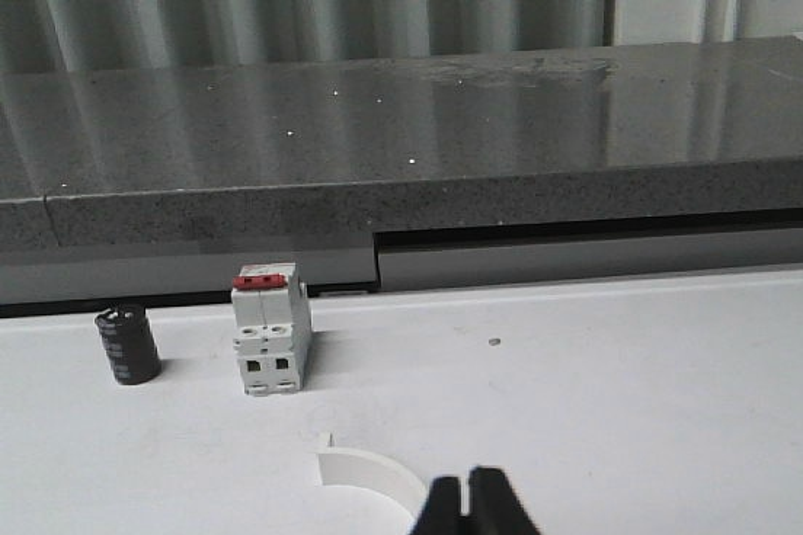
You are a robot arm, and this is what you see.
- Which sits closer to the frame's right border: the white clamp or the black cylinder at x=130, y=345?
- the white clamp
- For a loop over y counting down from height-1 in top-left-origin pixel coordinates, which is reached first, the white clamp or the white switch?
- the white clamp
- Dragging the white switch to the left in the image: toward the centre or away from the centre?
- away from the centre
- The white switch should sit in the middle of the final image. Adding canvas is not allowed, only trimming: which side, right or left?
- right
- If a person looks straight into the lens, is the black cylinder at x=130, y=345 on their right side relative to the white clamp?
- yes
